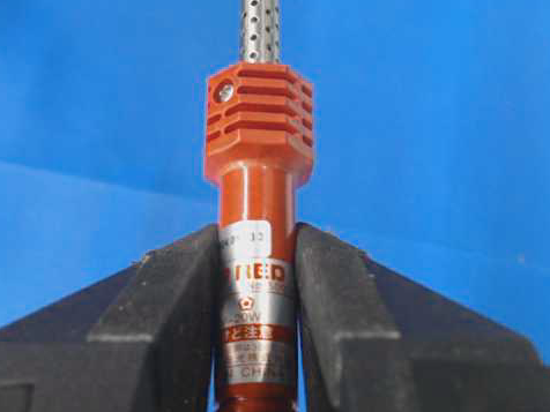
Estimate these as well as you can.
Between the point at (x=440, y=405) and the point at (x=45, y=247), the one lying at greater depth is the point at (x=45, y=247).
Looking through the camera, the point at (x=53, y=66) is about 30.7 centimeters away.
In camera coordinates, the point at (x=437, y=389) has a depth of 7.4 centimeters.
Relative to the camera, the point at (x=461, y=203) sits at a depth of 27.0 centimeters.
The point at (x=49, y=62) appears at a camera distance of 30.7 centimeters.
